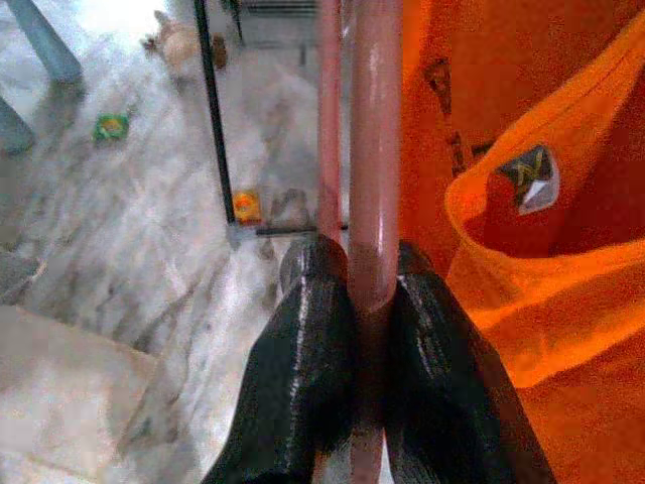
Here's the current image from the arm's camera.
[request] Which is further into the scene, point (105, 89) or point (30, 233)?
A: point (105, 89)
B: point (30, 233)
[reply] A
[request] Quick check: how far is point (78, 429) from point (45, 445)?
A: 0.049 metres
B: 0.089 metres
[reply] A
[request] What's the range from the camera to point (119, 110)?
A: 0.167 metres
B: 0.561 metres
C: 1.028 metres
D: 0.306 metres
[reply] C
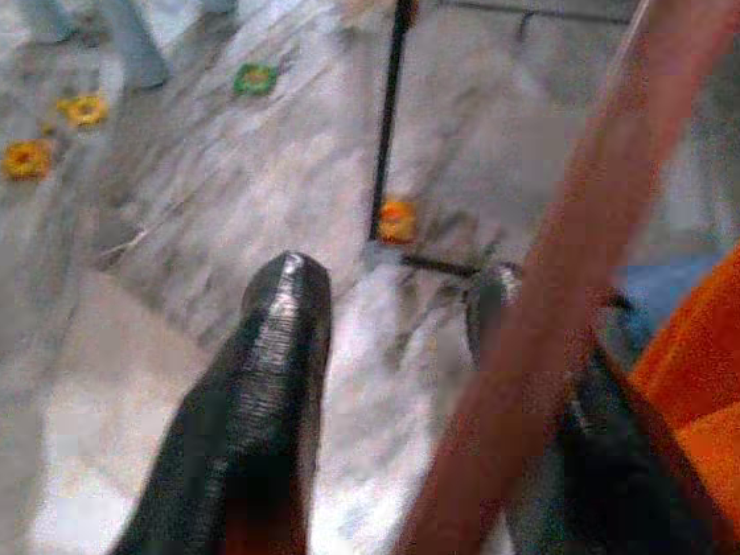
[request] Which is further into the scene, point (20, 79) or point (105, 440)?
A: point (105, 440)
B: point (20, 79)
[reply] B
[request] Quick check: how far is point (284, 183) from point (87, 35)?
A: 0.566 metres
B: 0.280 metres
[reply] A
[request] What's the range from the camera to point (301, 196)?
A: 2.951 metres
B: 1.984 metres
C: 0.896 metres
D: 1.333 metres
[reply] C
